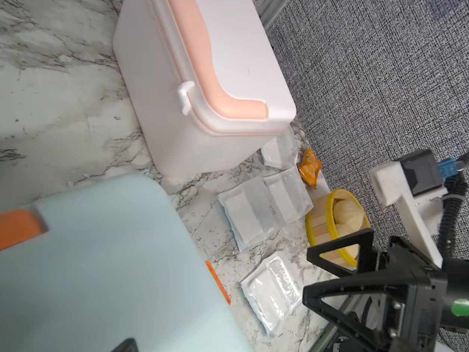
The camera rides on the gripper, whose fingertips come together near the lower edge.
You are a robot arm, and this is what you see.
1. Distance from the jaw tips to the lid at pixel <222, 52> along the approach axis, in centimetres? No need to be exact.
Around 24 centimetres.
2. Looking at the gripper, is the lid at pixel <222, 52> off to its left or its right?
Left.
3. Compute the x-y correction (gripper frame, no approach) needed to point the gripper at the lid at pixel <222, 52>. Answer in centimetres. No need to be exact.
4 centimetres left; 11 centimetres up.
